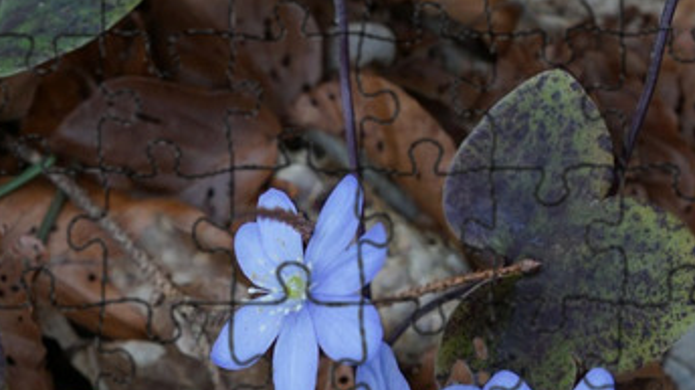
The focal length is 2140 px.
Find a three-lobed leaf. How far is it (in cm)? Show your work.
Position in the image: (574, 245)
Endpoints: (506, 95), (615, 370)
Size in pixels = √((615 - 506)² + (370 - 95)²) = 296 px
Actual size ≈ 3.9 cm
Depth = focal length · actual size / size in pixels = 2140 · 3.9 / 296 = 28.2 cm
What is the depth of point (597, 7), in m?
0.32
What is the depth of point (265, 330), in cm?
26.0
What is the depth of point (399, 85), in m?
0.31
